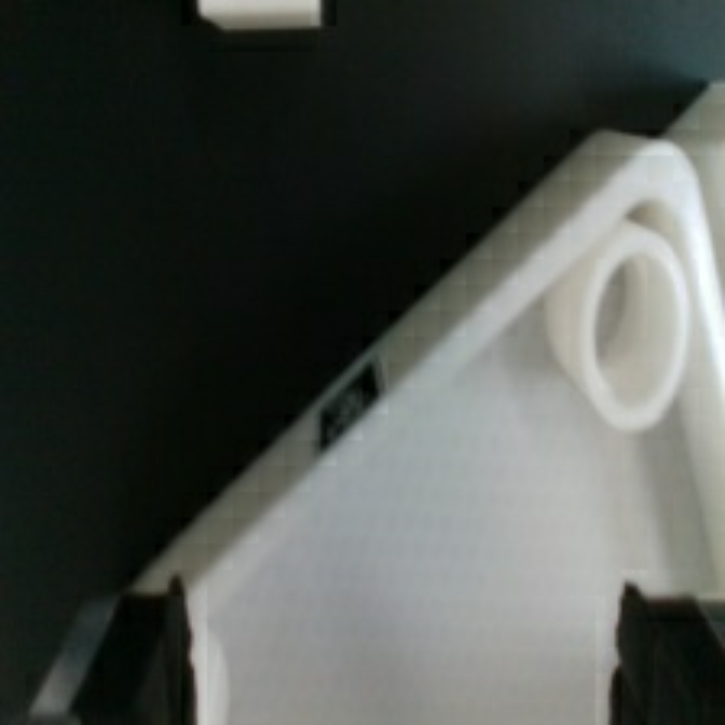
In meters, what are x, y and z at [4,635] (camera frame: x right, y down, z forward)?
(-0.130, 0.056, 0.183)

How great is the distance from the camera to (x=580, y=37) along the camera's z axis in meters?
0.17

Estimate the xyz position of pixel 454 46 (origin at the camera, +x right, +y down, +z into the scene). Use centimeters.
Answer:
(2.8, -5.6, 16.6)

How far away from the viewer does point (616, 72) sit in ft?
0.56

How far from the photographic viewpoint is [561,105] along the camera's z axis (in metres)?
0.17

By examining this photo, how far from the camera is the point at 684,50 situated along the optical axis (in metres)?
0.17

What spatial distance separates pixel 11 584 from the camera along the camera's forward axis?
0.18 meters

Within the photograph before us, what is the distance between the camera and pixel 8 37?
0.15 meters

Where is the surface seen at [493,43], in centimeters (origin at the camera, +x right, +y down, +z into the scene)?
(4.1, -5.7, 16.7)

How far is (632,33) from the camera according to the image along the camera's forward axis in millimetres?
170

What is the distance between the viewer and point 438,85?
167 millimetres

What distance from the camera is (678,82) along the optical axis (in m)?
0.17
